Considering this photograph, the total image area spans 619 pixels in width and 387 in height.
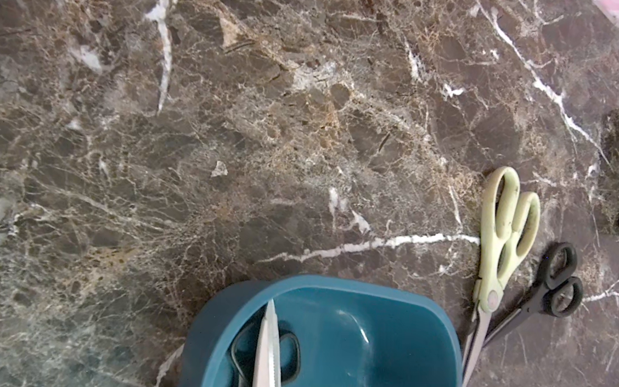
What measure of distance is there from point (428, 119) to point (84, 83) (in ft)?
0.814

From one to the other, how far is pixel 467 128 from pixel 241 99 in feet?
0.702

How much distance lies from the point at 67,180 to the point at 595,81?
551mm

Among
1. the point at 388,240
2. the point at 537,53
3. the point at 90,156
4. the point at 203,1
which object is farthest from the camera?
the point at 537,53

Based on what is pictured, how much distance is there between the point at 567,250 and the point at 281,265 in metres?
0.357

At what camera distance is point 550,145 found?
42.6cm

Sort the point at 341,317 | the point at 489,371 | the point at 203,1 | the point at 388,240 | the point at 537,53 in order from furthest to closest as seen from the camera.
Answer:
the point at 537,53 > the point at 489,371 > the point at 388,240 > the point at 341,317 > the point at 203,1

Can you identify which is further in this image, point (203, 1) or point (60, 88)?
point (203, 1)

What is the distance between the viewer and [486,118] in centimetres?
36.3

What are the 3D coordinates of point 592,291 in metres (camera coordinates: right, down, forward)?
(0.330, 0.113, 0.478)

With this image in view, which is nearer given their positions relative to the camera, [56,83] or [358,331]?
[56,83]

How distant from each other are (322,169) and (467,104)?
0.539 feet

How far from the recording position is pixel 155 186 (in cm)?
18.8

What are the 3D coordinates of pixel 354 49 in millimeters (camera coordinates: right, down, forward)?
(28, -92, 276)

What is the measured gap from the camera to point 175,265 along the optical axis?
19.2cm

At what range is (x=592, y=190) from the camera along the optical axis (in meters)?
0.481

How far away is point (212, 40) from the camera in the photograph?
214 mm

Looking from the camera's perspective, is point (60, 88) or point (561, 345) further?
point (561, 345)

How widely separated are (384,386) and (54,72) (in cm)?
26.1

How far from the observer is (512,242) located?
0.360 m

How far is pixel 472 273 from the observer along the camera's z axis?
1.130 feet

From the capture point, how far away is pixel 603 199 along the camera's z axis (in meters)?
0.495

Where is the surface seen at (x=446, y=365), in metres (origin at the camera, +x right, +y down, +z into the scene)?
(0.080, 0.096, 0.223)
